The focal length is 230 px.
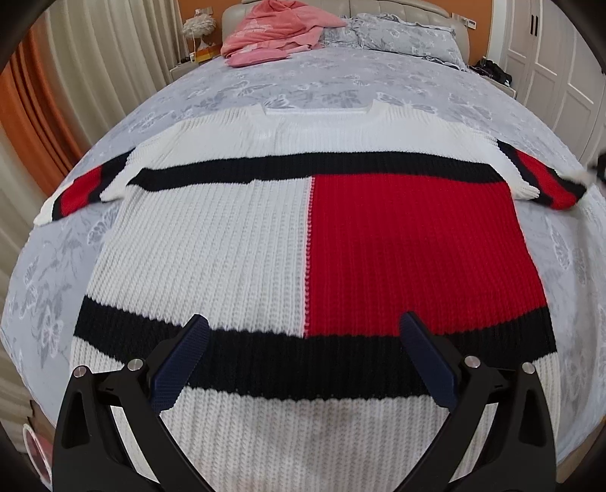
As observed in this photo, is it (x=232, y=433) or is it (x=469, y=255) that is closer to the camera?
(x=232, y=433)

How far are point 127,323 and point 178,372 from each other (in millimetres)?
124

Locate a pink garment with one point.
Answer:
[273, 30]

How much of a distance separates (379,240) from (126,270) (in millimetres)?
239

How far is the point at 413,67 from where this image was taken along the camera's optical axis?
64.6 centimetres

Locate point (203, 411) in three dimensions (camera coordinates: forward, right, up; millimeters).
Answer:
(117, -66, -112)

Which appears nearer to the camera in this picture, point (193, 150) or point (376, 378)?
point (376, 378)

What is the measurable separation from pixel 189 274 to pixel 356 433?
17.2 centimetres

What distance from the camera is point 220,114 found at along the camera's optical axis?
0.361m

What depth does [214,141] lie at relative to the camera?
11.96 inches

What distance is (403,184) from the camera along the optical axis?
213mm

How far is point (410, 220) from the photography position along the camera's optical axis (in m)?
0.187

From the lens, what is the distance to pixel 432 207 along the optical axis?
19.4 centimetres

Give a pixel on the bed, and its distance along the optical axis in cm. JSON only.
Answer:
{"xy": [303, 83], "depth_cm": 45.4}

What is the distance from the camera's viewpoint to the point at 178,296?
6.58 inches

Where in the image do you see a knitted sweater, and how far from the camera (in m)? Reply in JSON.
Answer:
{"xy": [264, 235], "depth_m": 0.196}

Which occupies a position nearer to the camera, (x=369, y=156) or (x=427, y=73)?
(x=369, y=156)

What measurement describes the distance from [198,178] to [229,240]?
0.353ft

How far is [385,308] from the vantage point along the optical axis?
147 millimetres

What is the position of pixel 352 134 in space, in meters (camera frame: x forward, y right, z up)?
(0.285, 0.067, 0.150)
